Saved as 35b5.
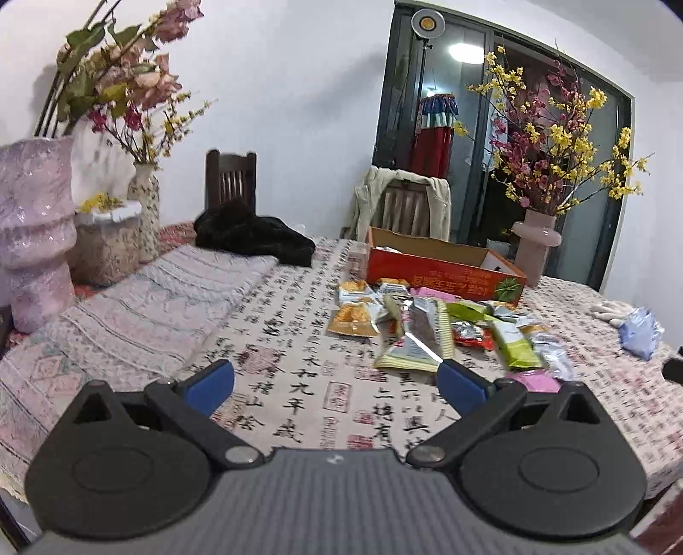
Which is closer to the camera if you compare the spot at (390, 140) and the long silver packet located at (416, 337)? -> long silver packet located at (416, 337)
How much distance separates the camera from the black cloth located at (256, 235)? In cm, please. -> 63.7
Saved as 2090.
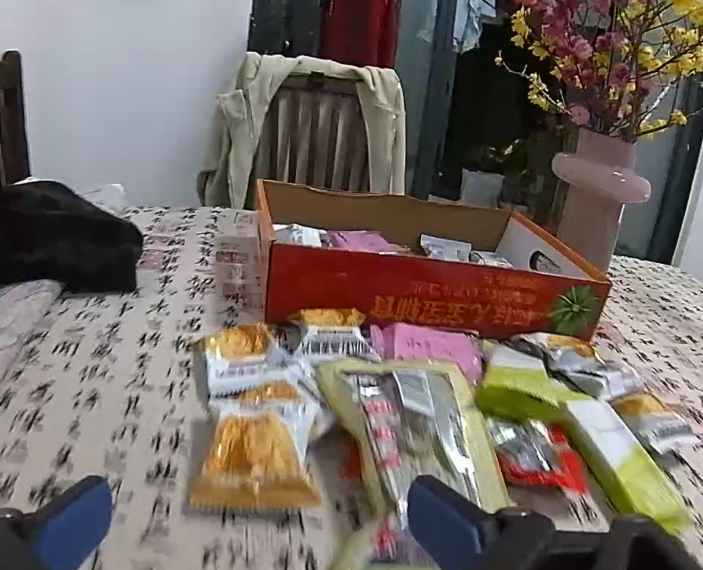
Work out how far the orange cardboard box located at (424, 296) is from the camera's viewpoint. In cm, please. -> 44.1
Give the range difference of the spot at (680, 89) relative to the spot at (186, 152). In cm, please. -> 45.6
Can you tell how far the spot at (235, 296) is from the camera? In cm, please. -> 46.7
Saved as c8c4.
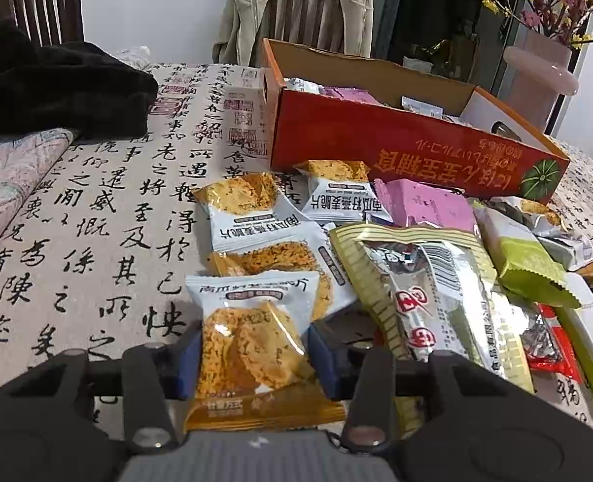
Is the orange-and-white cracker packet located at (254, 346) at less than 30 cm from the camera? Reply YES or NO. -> YES
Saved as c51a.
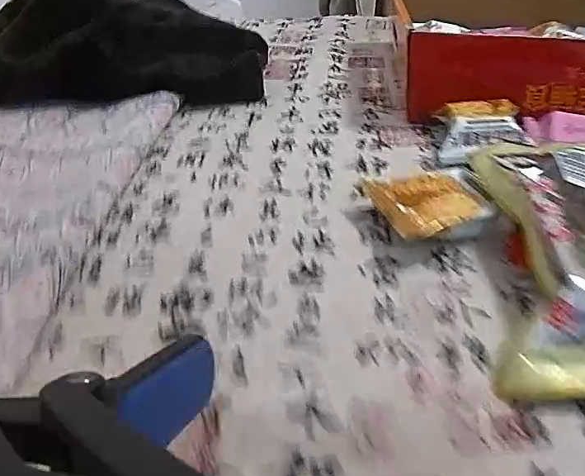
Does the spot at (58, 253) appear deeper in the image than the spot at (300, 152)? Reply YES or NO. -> NO
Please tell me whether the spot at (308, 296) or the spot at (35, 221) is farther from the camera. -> spot at (35, 221)
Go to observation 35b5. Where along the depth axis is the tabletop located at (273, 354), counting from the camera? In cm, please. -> 34.0
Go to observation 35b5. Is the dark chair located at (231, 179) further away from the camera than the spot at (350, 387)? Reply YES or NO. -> YES
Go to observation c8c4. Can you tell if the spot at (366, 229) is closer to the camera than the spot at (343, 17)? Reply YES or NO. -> YES
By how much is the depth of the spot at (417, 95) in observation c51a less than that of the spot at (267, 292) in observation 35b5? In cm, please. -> 7.8
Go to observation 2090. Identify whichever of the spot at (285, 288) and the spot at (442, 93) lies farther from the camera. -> spot at (442, 93)
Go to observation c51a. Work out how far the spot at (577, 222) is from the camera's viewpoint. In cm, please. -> 25.2
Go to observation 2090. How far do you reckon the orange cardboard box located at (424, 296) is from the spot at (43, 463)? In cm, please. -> 30.7
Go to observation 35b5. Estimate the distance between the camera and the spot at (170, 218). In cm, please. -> 80.5
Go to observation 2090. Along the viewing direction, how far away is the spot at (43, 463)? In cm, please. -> 24.1
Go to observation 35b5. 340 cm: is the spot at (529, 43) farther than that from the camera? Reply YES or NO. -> NO
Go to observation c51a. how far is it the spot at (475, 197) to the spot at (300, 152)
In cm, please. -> 13.3
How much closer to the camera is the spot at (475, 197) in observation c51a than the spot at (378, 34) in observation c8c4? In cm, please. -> 143.4
